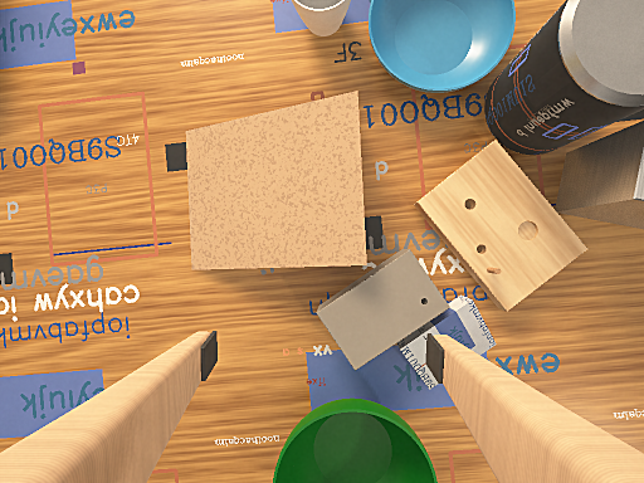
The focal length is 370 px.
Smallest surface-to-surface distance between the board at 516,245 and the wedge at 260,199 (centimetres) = 4.3 cm
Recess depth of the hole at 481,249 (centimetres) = 0.9 cm
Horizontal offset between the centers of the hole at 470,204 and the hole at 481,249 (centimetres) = 3.5 cm
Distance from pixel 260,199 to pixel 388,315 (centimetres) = 12.6 cm
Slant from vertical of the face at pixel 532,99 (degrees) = 0 degrees
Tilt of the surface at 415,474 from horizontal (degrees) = 64 degrees
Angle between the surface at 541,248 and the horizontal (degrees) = 0 degrees
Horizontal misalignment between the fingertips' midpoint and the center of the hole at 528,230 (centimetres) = 15.3 cm
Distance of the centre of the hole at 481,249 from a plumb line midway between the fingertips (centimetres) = 11.6 cm
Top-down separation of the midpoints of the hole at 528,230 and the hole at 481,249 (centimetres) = 3.7 cm
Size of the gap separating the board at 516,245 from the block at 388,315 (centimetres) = 2.9 cm
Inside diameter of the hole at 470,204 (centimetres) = 0.8 cm
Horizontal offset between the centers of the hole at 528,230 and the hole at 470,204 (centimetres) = 4.7 cm
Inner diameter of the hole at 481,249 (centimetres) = 0.7 cm
